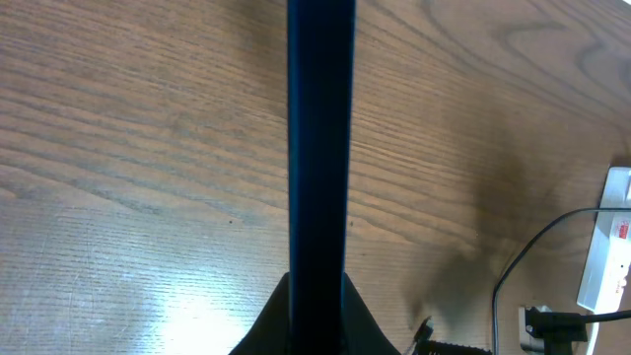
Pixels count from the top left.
Query: Is the surface at (267, 165) or is the surface at (611, 176) the farther one from the camera?
Result: surface at (611, 176)
Query: Report the depth difference of the surface at (53, 248) with respect to the surface at (273, 336). (Unit: millimeters)
Result: 176
Query: How far is the surface at (2, 230) from the surface at (375, 166) (millimeters)?
Result: 299
Query: For this image, determine the depth of the surface at (375, 166). (Unit: millimeters)
Result: 319
Query: How far apart, point to point, are the surface at (273, 336) and the surface at (53, 248) (millimeters)?
Result: 259
Query: Tell me the distance from the camera to the surface at (412, 335). (Unit: millimeters)
Result: 363
Query: For this image, determine the depth of the surface at (2, 230). (Unit: millimeters)
Result: 225
